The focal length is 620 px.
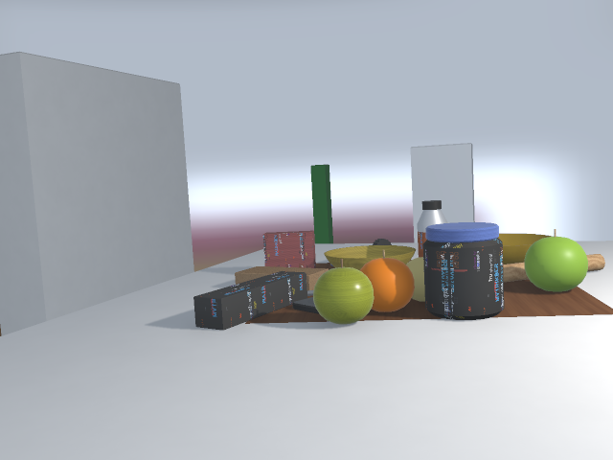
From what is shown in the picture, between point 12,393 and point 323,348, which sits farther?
point 323,348

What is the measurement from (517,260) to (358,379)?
529mm

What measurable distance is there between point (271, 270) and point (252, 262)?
29.0cm

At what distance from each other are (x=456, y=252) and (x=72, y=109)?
5.021ft

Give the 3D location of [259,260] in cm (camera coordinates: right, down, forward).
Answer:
(-9.6, 6.1, 125.0)

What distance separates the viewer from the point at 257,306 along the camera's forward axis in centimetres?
75.3

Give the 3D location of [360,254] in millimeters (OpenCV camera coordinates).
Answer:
(94, 43, 1074)

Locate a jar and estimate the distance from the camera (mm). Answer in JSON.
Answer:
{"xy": [464, 270], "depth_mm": 674}

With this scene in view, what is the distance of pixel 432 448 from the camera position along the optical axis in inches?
15.10

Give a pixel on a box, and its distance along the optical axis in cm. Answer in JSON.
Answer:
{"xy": [249, 300], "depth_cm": 74.0}

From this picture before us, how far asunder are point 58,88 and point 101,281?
0.606 metres

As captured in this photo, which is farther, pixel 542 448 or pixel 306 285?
pixel 306 285

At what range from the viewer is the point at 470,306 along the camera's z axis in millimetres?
677

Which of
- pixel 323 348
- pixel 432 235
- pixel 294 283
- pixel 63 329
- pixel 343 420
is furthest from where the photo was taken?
pixel 294 283

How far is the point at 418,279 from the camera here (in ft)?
2.507

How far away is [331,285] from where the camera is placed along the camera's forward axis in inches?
26.52

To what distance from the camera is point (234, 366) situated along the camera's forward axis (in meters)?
0.569

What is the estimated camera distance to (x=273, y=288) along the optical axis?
2.562 feet

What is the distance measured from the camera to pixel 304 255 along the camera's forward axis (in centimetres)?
102.2
